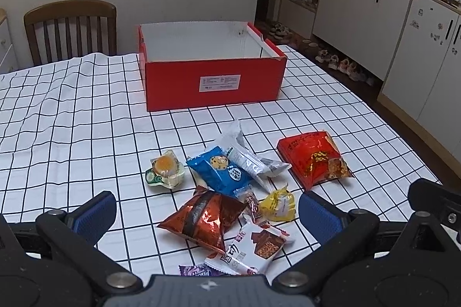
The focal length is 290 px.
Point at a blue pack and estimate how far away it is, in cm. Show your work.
Location: (222, 176)
Edge pixels: (202, 154), (237, 189)
Apparent size = sqrt((237 - 202)^2 + (189 - 154)^2) = 49 px
Real size ≈ 7.1 cm
Distance = focal length * real size / apparent size = 290 * 7.1 / 49 = 42.0 cm
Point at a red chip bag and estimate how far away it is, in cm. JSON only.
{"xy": [316, 160], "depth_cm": 41.9}
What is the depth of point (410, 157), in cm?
50.0
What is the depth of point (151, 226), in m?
0.363
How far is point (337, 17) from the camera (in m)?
2.371
